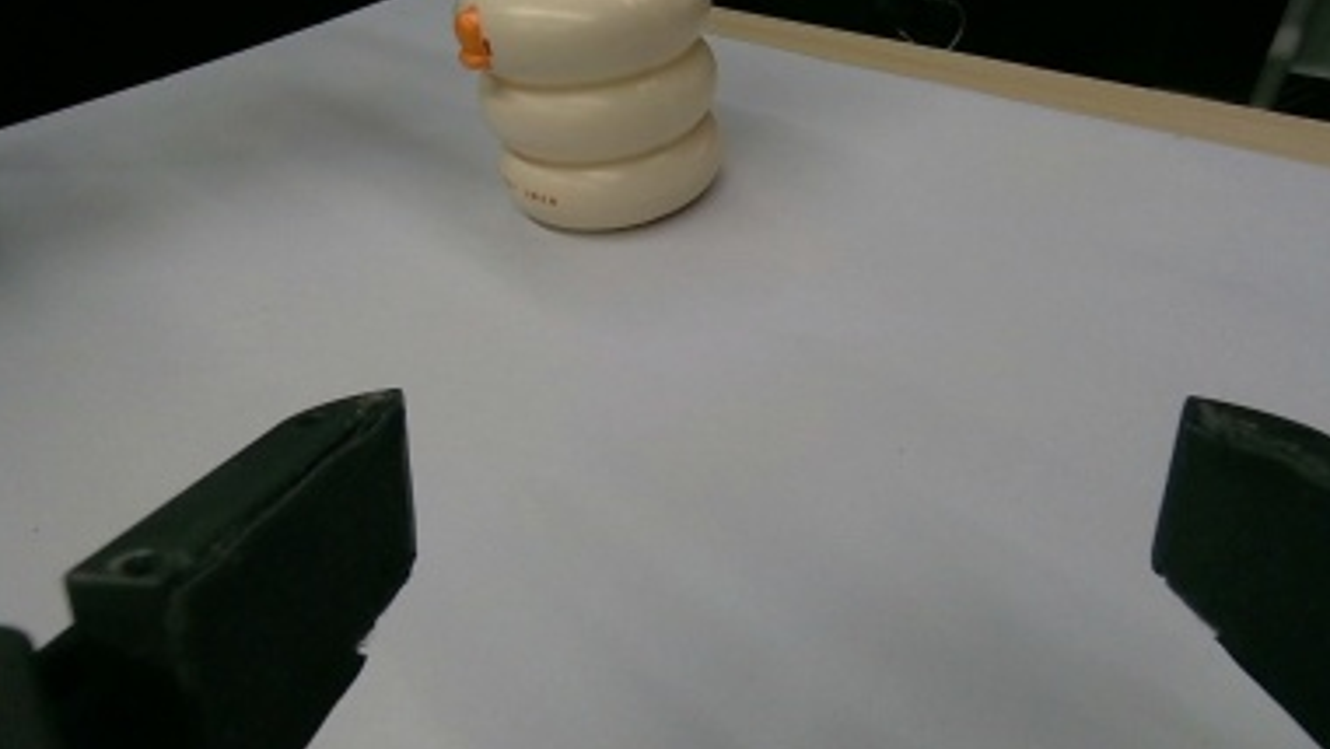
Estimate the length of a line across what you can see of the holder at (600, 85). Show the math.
Real size: about 9.5 cm
Opposite edges: (481, 92), (715, 77)
Apparent size = sqrt((715 - 481)^2 + (92 - 77)^2) = 234 px
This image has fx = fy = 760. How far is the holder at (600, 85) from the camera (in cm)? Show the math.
Distance = focal length * real size / apparent size = 760 * 9.5 / 234 = 30.9 cm
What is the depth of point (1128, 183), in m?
0.329
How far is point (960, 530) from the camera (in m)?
0.207
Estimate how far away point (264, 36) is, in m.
0.649
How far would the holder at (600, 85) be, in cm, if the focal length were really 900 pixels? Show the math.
Distance = focal length * real size / apparent size = 900 * 9.5 / 234 = 36.5 cm
